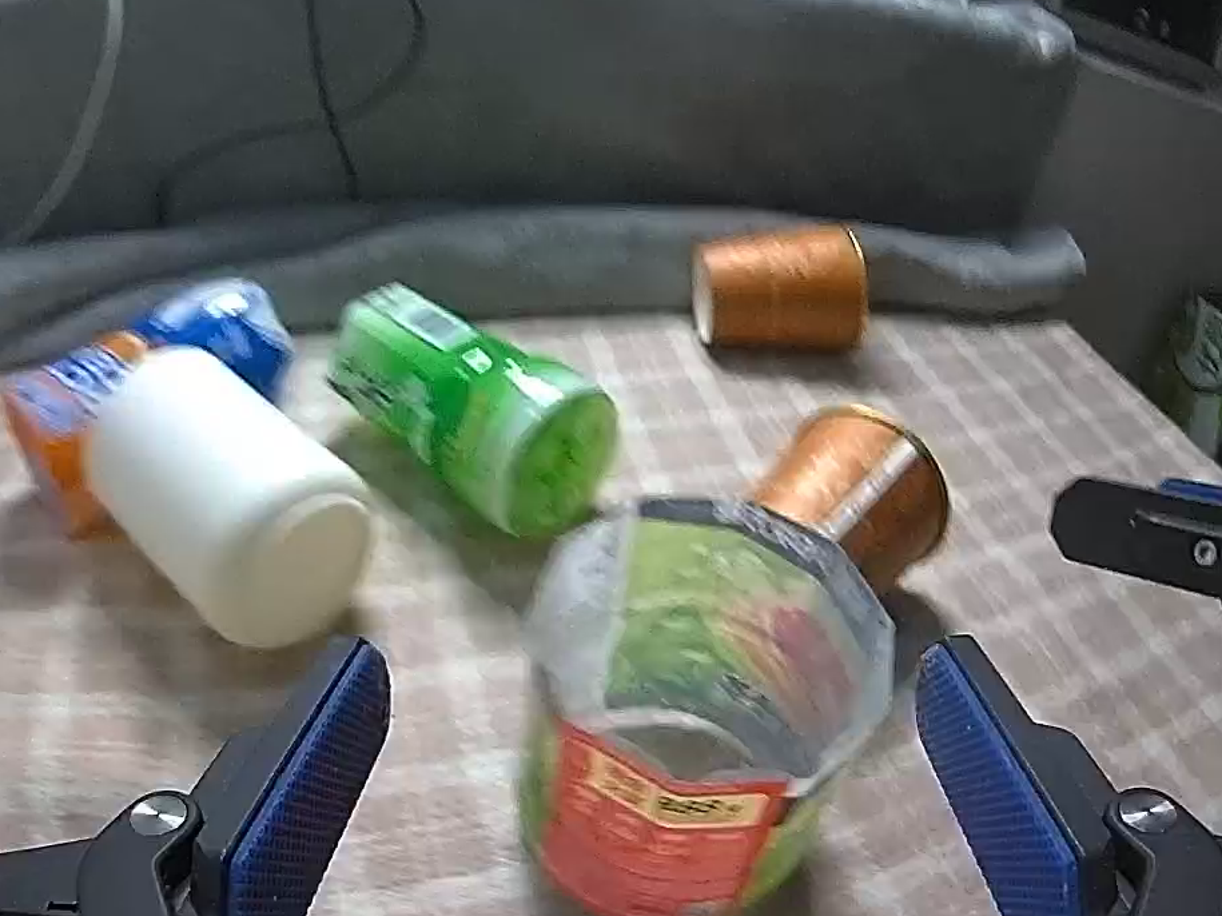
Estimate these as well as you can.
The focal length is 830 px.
the green bottle at pixel <524, 439>_width (cm) = 5
camera proximity the white bottle at pixel <250, 518> vs the green bottle at pixel <524, 439> = white bottle
